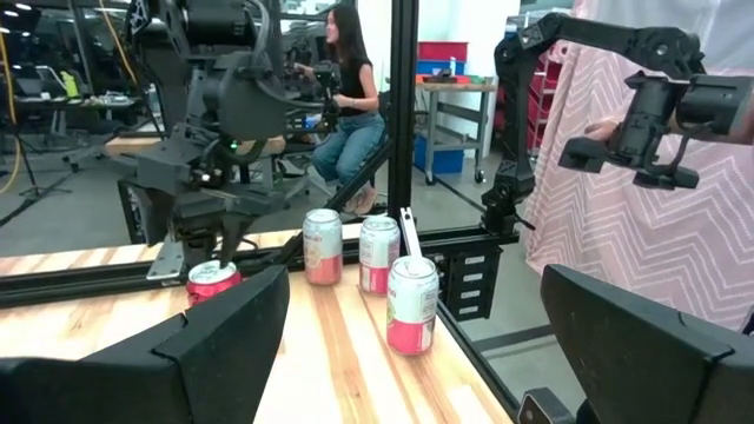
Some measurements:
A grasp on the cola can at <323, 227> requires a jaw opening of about 63 millimeters.
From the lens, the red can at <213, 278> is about 457 millimeters away.
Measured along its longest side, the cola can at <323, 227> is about 132 millimeters.
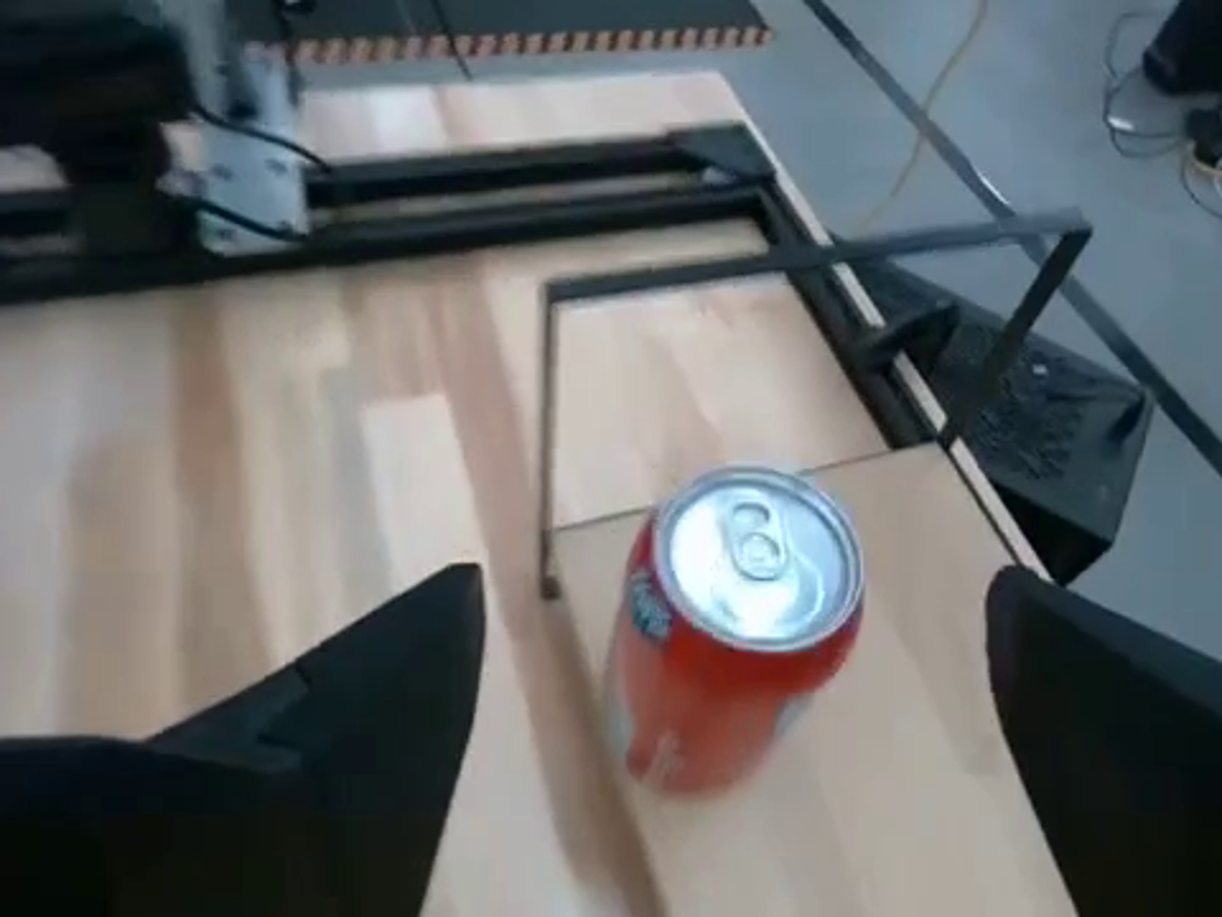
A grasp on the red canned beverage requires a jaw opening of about 65 millimeters.
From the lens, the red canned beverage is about 218 millimeters away.
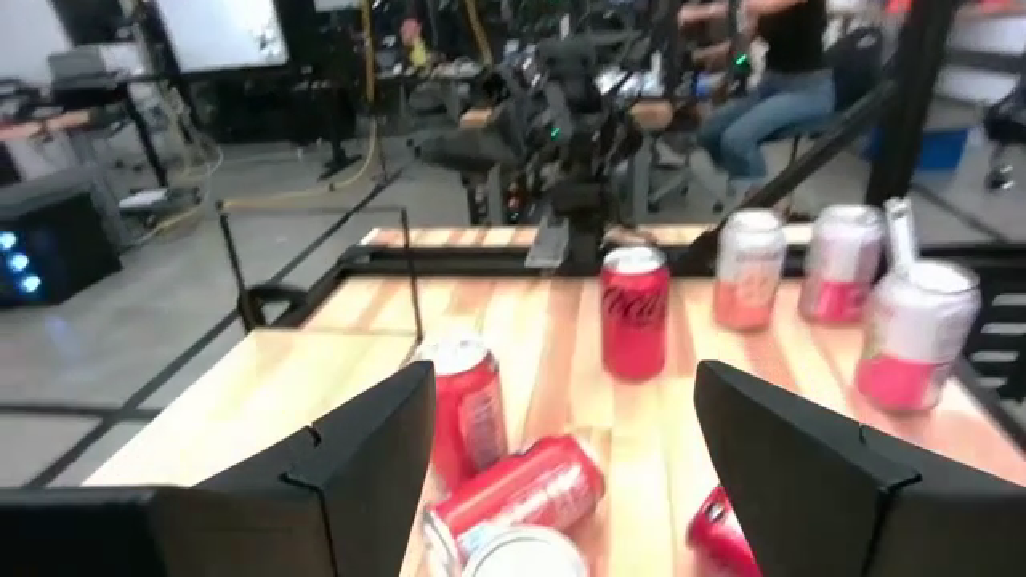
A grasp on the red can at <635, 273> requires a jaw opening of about 61 millimeters.
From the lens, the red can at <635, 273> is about 479 millimeters away.
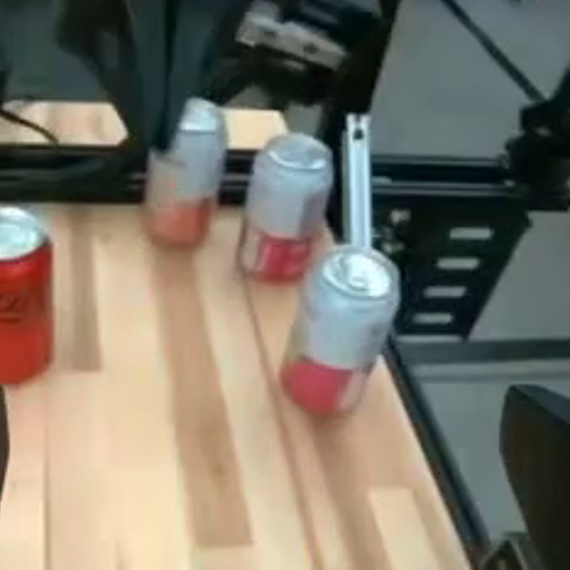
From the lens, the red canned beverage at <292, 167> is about 667 millimeters away.
